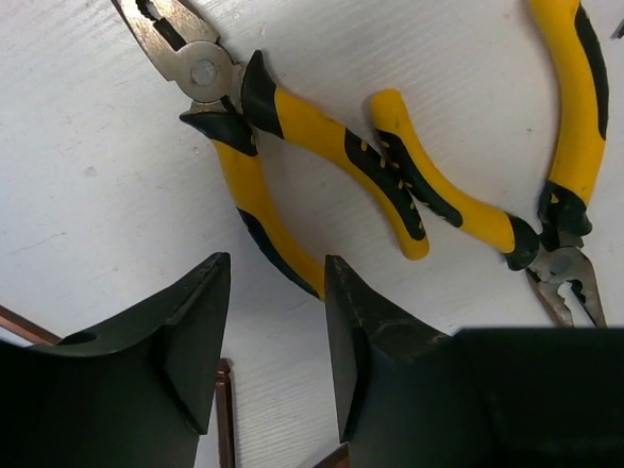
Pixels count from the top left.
**how far left-right is the yellow-and-black pliers at (550, 255) relative to the hand
(Unit: cm)**
11.0 cm right, approximately.

**Depth reading at the yellow-and-black pliers at (550, 255) in cm?**
Roughly 16.7 cm.

